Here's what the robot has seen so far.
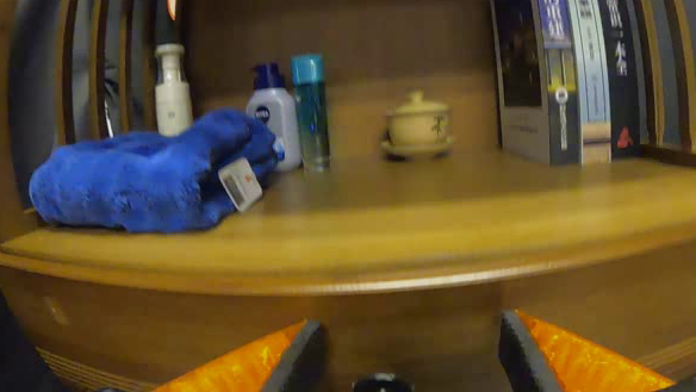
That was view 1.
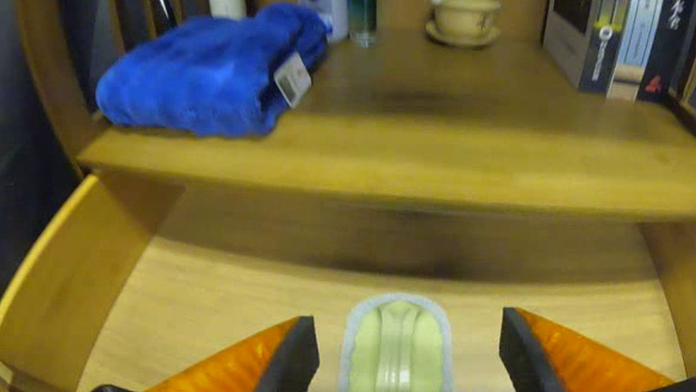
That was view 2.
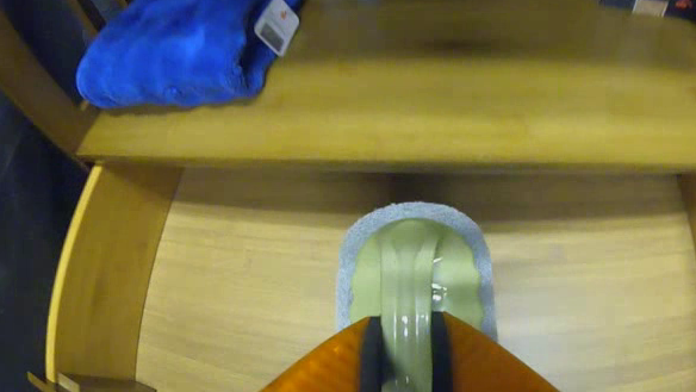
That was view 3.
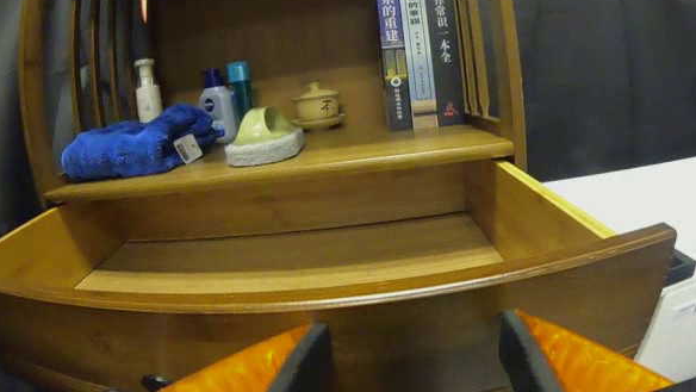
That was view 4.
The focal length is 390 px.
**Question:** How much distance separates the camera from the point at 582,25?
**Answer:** approx. 87.5 cm

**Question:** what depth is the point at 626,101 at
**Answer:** approx. 93.1 cm

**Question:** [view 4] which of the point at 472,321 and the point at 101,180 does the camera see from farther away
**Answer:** the point at 101,180

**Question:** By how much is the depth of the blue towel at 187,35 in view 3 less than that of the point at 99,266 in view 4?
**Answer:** 23.0 cm

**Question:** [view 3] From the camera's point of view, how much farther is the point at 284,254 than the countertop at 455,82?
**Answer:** approx. 10.9 cm

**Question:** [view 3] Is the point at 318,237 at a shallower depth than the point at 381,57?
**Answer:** nope

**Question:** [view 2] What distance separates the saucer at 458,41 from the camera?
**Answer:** approx. 41.7 cm

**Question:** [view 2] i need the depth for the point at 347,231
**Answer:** approx. 37.8 cm

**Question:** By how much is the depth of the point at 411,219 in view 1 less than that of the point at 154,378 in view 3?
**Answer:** 8.4 cm

